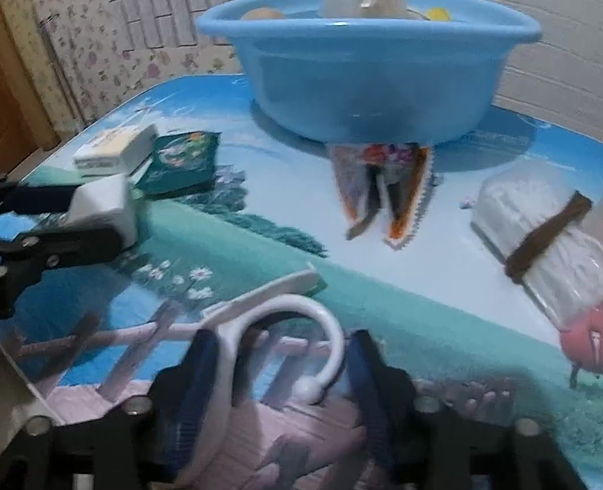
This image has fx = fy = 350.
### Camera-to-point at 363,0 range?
14.4 cm

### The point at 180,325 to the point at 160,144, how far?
16.1 cm

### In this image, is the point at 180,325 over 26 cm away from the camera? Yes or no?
no

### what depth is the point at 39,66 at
124.3 cm

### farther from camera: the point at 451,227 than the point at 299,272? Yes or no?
yes

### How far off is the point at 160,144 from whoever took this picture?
24.6 cm

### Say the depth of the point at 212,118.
29.1 cm

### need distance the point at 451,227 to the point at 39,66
199.3 cm

